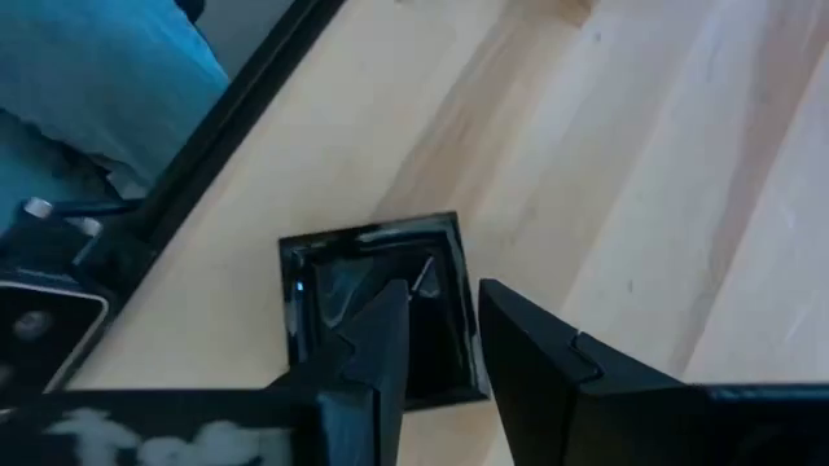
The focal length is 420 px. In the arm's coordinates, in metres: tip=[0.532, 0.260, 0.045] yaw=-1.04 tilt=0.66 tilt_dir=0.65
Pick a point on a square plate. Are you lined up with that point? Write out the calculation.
Square plate: at (350, 280)
Spot straight below the gripper: (453, 313)
Offset right in the image ≈ -0.034 m
Offset up in the image ≈ 0.011 m
Image right, in the arm's axes = (cos(yaw), sin(yaw)) = (cos(-1.04), sin(-1.04)) = (0.506, -0.862)
Image up, in the arm's axes = (-sin(yaw), cos(yaw)) = (0.862, 0.506)
Move = offset right × image right + offset up × image up = -0.034 × (0.506, -0.862) + 0.011 × (0.862, 0.506) = (-0.008, 0.035) m
Target = tip + move = (0.532, 0.260) + (-0.008, 0.035) = (0.524, 0.295) m
Length of the move = √((-0.008)² + 0.035²) = 0.036 m
Lined up (within 0.02 m)? 0.036 ≥ 0.02, so no
